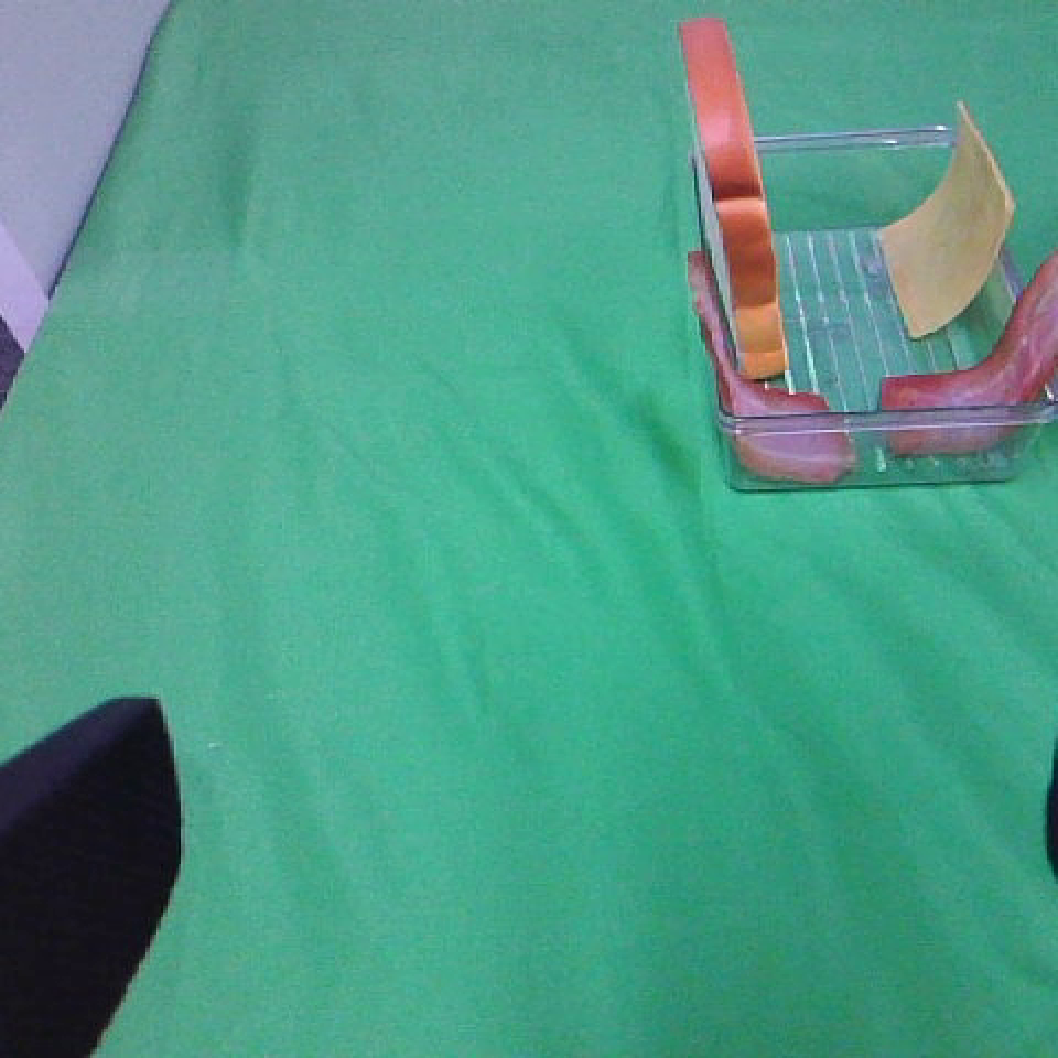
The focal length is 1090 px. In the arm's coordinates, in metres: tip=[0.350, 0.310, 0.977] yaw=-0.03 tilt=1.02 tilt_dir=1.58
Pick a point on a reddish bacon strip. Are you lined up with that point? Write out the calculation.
Reddish bacon strip: pixel (816, 452)
Where the gripper would land if lowered vertically: below the picture
Error right in the picture ≈ 0.074 m
Error up in the picture ≈ 0.231 m
Picture right, in the arm's axes = (cos(yaw), sin(yaw)) = (cos(-0.03), sin(-0.03)) = (1.000, -0.030)
Picture up, in the arm's axes = (-sin(yaw), cos(yaw)) = (0.030, 1.000)
Move = error right · picture right + error up · picture up = 0.074 · (1.000, -0.030) + 0.231 · (0.030, 1.000) = (0.081, 0.229) m
New position = tip + move = (0.350, 0.310) + (0.081, 0.229) = (0.431, 0.539) m
Distance to move = √(0.081² + 0.229²) = 0.243 m
Lined up (within 0.02 m)? 0.243 ≥ 0.02, so no
